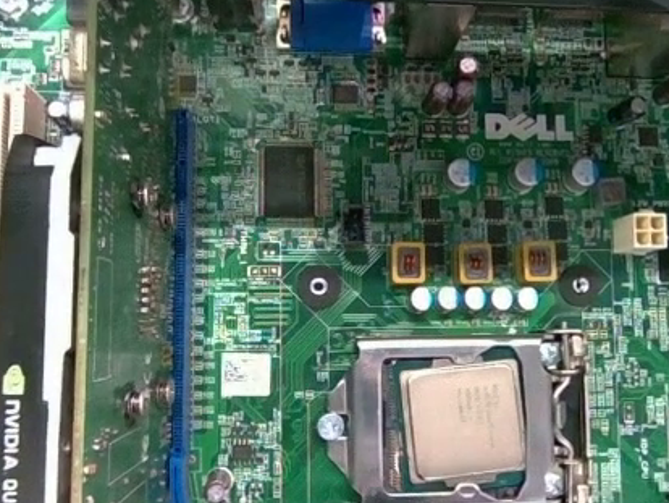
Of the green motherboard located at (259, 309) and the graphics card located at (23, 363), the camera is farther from the green motherboard.
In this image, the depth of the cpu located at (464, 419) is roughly 169mm.
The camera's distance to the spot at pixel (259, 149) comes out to 182mm.
